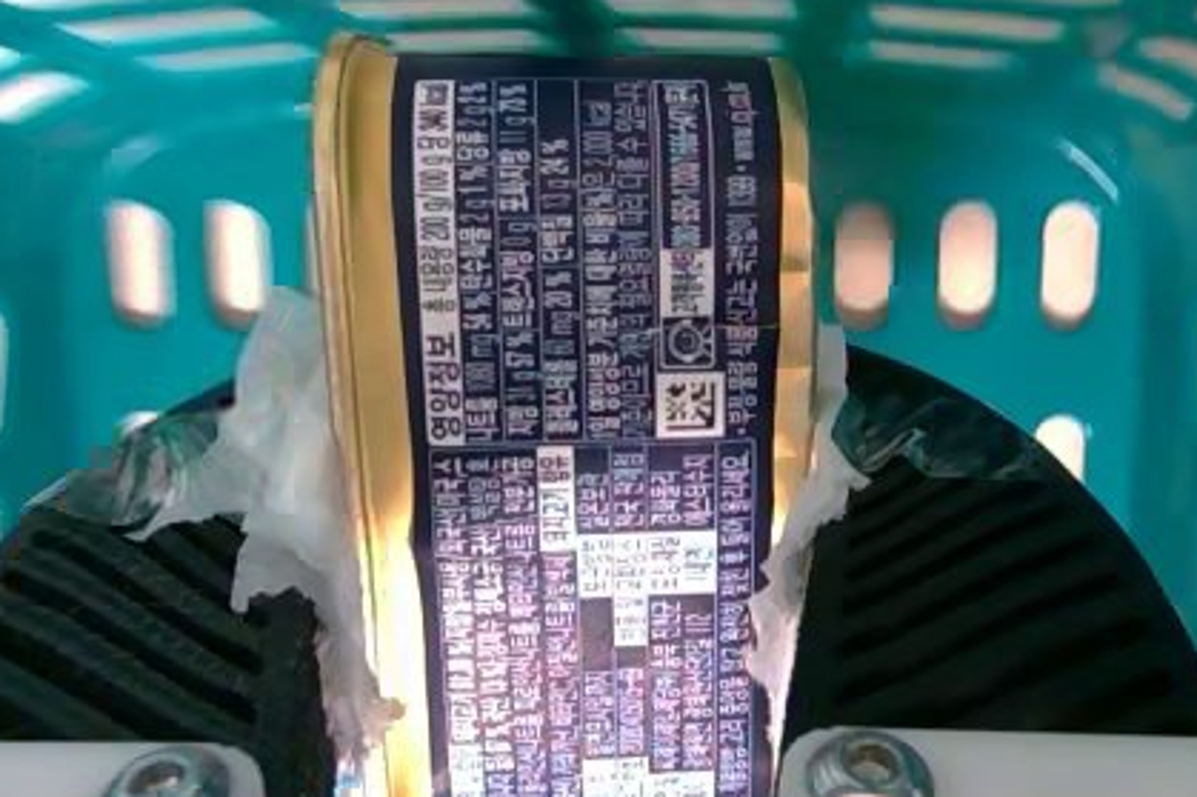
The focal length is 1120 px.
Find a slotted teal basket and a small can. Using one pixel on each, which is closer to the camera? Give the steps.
Slotted teal basket: pixel (1169, 35), depth ≈ 13.8 cm
Small can: pixel (567, 241), depth ≈ 10.6 cm
Depths: 10.6 < 13.8
Closer to the camera: small can
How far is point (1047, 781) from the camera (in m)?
0.069
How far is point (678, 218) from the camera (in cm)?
10.7
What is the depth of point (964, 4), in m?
0.134
